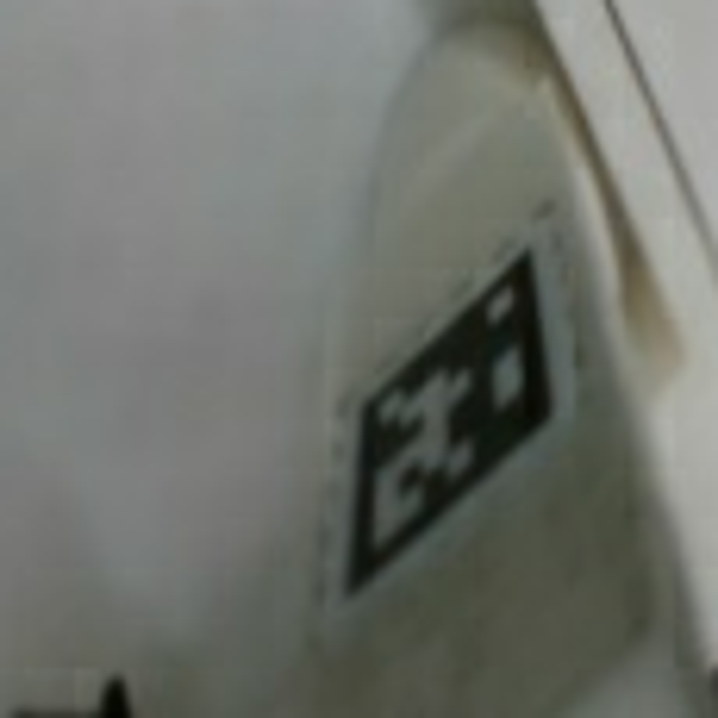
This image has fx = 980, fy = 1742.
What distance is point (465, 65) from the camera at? 0.140 m
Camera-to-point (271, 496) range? 0.169 m
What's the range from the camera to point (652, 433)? 0.134 m
